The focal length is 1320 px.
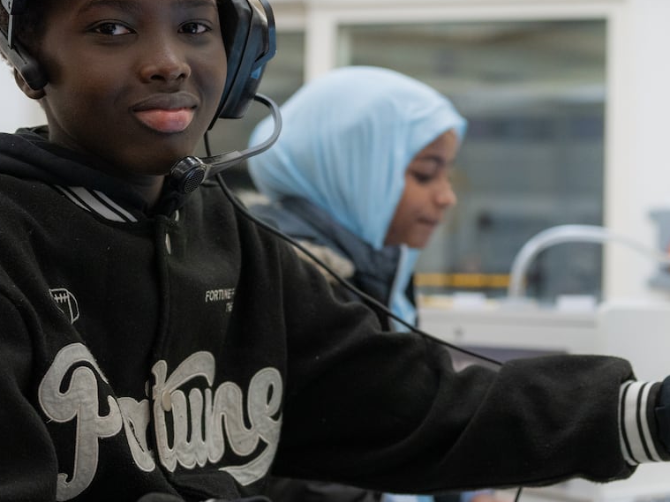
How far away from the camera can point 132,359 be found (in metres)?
0.96

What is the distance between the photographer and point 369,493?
190 centimetres

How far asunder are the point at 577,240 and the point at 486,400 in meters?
3.11

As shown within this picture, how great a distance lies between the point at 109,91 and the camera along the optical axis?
37.8 inches

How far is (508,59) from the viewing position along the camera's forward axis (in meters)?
4.22

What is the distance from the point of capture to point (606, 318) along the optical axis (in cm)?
241

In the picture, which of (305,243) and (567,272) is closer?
(305,243)

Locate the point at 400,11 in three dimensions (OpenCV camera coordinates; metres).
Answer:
(0.21, -0.75, 4.19)

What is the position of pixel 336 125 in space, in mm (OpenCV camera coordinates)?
(3, -209, 2226)

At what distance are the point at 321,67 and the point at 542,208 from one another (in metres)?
0.83

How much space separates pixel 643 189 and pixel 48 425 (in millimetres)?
3360

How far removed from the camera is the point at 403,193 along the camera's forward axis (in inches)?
87.9

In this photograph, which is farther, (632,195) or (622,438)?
(632,195)

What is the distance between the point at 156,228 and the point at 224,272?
0.32 ft

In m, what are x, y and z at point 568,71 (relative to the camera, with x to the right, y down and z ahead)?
(0.74, -0.56, 4.16)

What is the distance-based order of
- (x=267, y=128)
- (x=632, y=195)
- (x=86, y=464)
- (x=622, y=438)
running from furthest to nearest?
(x=632, y=195), (x=267, y=128), (x=622, y=438), (x=86, y=464)

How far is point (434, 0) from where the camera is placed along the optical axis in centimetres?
415

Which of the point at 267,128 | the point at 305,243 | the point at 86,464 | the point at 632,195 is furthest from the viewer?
the point at 632,195

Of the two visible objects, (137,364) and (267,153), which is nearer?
(137,364)

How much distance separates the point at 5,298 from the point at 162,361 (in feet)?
0.63

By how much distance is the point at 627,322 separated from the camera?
7.79ft

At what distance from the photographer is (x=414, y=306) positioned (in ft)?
7.85

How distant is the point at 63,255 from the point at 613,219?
129 inches
